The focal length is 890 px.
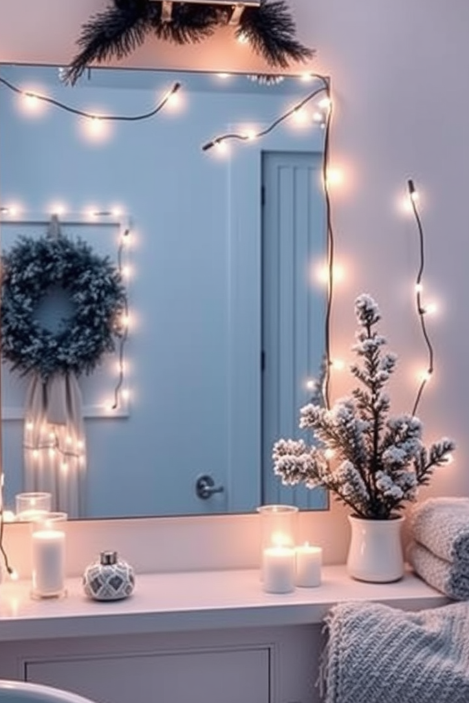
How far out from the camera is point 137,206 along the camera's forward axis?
95.2 inches

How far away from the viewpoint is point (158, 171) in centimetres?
243

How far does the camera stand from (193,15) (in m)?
2.39

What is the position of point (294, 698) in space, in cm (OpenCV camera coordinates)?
(16, 91, 232)

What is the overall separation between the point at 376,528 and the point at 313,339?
55 cm

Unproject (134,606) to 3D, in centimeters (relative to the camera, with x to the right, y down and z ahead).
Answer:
(-24, 63, 218)

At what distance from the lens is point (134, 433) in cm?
242

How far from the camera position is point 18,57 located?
2366 mm

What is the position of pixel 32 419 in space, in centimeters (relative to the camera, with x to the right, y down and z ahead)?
(-54, 18, 236)

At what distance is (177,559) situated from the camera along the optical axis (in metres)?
2.47

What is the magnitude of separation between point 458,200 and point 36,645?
1670 millimetres

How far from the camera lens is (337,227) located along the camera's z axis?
8.28 feet

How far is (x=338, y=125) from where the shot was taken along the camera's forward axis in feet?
8.25

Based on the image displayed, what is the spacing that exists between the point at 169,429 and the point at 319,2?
1.26m

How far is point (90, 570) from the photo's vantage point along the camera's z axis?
2213mm

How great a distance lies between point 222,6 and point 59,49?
45 centimetres

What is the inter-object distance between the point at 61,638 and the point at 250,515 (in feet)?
2.05

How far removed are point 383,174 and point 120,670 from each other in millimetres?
1517
